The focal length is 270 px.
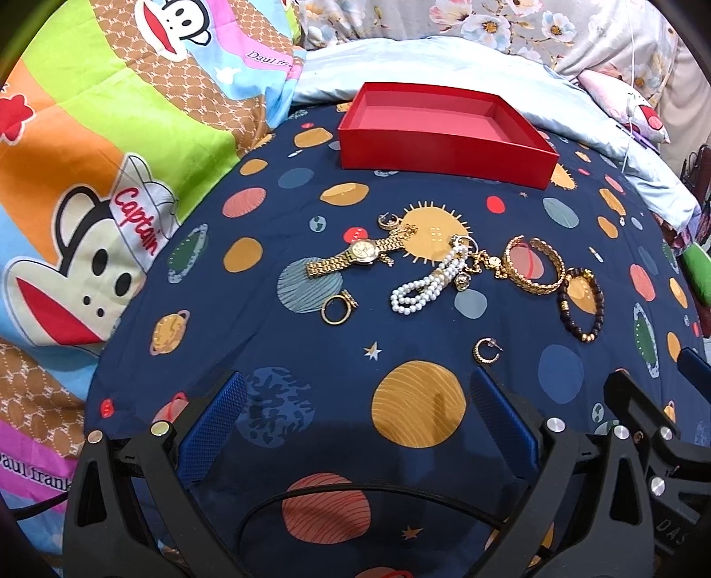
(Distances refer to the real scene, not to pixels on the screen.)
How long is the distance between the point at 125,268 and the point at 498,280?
1.136ft

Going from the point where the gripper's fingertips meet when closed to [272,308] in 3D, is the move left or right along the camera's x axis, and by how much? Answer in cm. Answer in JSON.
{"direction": "left", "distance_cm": 5.8}

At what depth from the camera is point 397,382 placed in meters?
0.152

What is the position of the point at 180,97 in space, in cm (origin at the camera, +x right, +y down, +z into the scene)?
(-25.2, -27.4, 25.9)

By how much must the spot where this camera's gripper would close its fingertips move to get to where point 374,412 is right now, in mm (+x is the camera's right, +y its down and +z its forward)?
(11, 35, 13)

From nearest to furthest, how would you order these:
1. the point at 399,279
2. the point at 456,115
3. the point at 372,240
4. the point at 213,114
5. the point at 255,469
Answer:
1. the point at 255,469
2. the point at 399,279
3. the point at 372,240
4. the point at 213,114
5. the point at 456,115

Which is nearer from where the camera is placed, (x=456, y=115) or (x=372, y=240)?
(x=372, y=240)

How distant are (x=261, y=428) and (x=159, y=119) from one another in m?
0.353

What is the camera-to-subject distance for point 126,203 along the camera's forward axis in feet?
0.649

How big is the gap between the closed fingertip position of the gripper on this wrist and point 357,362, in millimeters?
32

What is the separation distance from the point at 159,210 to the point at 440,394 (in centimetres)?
31.0

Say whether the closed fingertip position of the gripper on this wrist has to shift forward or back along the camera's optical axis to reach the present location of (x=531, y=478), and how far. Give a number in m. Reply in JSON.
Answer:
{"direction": "back", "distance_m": 0.079}

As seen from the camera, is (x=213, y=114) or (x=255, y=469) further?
(x=213, y=114)

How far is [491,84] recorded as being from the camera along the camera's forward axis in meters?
0.442

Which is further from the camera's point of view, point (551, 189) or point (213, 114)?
point (213, 114)

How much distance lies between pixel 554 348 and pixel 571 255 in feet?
0.344

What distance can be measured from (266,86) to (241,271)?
1.242ft

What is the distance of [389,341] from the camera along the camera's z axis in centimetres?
16.7

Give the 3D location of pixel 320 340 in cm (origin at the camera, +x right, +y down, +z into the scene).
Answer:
(-2.2, 3.3, 17.1)

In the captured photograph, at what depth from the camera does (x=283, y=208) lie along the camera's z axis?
24.8 cm

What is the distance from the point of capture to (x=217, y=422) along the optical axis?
0.269ft

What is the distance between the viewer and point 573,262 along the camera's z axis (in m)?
0.192

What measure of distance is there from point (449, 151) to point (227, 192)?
249 millimetres

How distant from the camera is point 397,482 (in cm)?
11.9

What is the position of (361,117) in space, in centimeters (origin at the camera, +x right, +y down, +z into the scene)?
(0.8, -26.0, 35.6)

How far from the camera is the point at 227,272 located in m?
0.207

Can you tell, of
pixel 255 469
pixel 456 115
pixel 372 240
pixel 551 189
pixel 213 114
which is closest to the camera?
pixel 255 469
